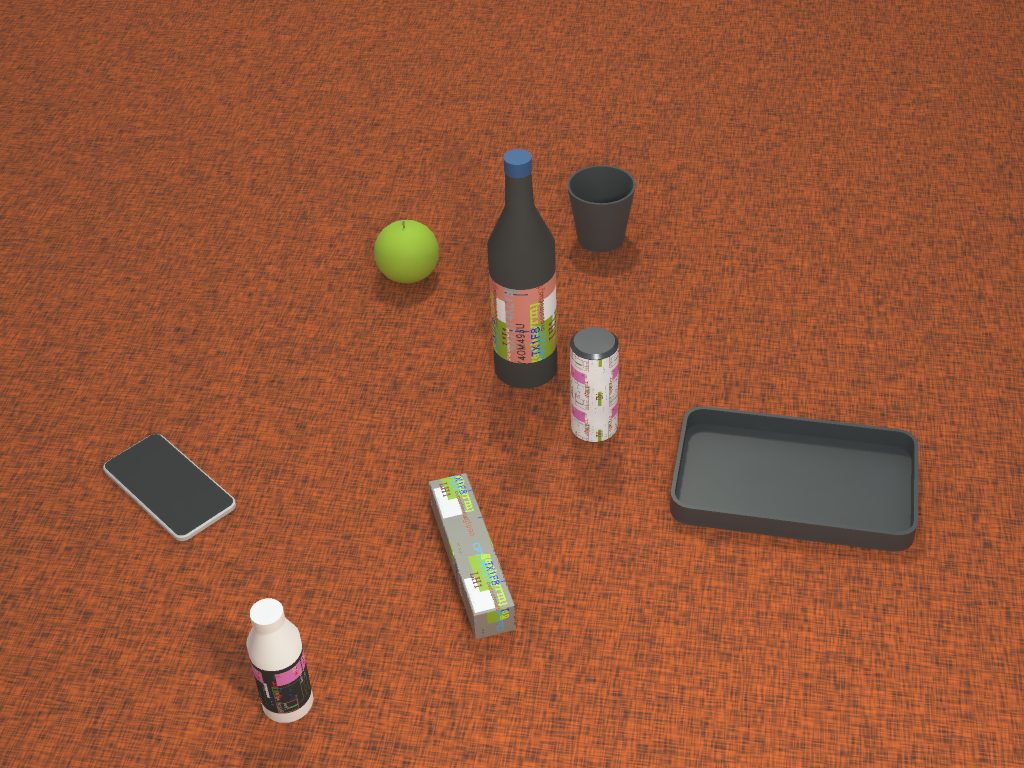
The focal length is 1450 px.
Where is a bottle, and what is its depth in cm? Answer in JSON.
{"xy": [278, 663], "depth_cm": 132.3}
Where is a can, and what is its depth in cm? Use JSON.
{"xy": [594, 384], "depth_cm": 158.1}
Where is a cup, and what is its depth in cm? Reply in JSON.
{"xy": [601, 206], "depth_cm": 184.1}
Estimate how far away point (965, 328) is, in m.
1.769
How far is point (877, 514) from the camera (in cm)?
154.8
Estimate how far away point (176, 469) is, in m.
1.628
